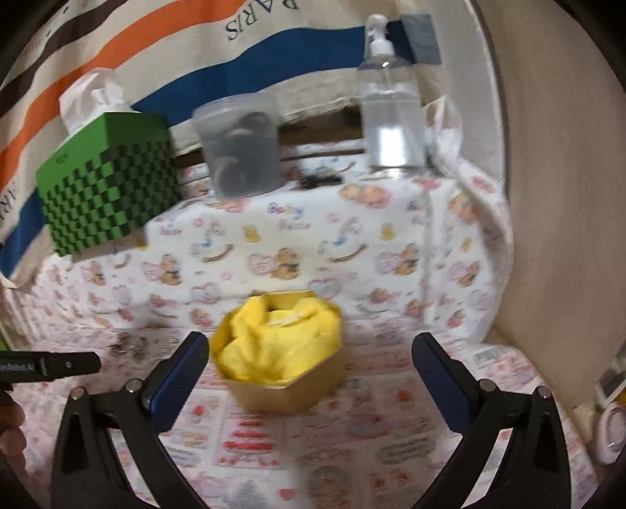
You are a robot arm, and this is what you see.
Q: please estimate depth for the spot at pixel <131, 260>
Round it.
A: around 22 cm
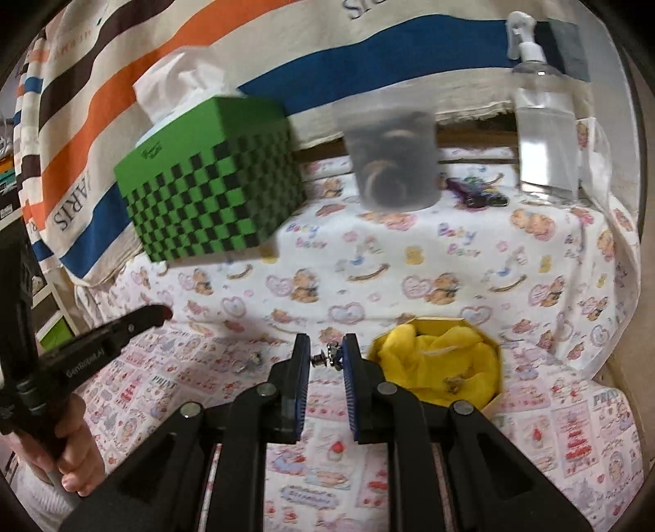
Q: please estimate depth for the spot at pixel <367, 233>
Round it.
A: around 20 cm
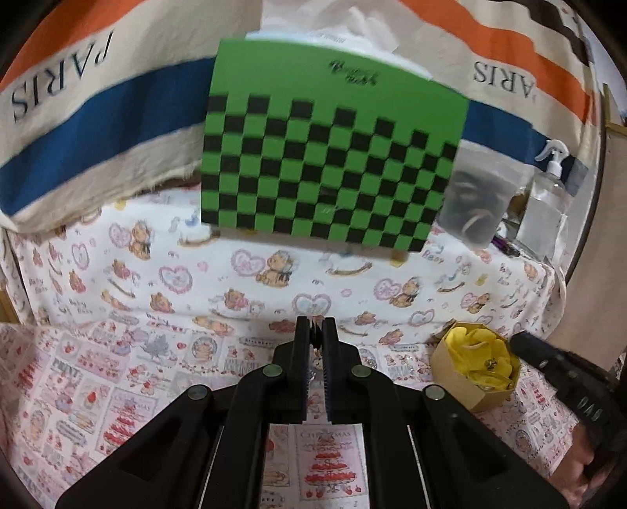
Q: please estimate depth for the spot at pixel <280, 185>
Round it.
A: around 15 cm
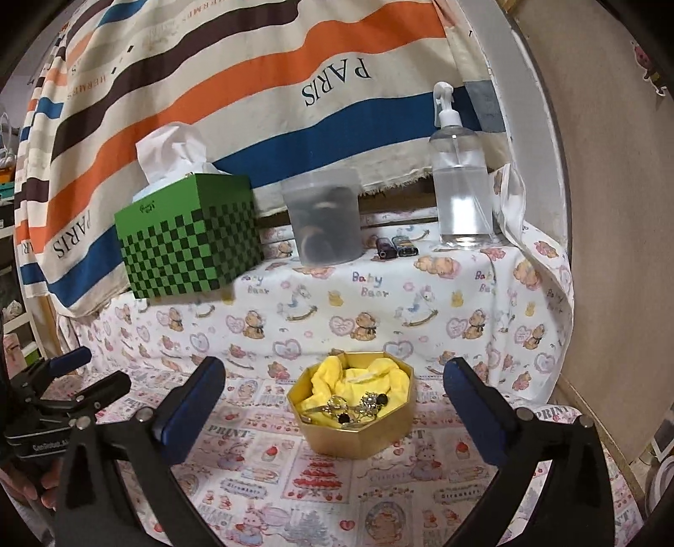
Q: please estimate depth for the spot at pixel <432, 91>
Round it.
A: around 26 cm
